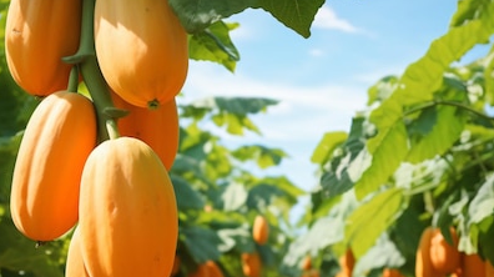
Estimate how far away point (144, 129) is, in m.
0.767
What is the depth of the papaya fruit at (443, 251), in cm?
238.9
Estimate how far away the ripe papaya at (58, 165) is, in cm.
67.2
